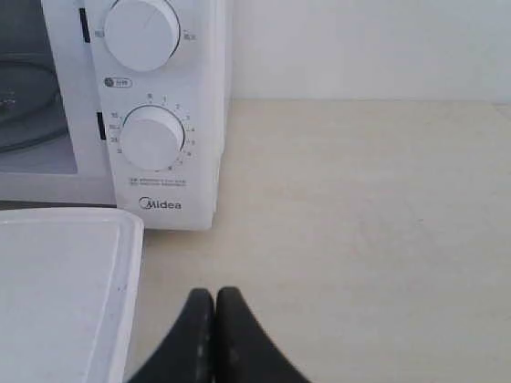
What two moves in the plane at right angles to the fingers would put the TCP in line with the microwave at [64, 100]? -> 11.9 cm left, 2.0 cm up
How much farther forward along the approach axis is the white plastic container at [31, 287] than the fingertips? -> around 14.7 cm
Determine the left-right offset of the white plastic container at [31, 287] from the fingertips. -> 11.5 cm left
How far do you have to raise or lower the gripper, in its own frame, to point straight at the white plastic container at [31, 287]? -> 7.9 cm down
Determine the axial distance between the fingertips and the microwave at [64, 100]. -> around 26.6 cm
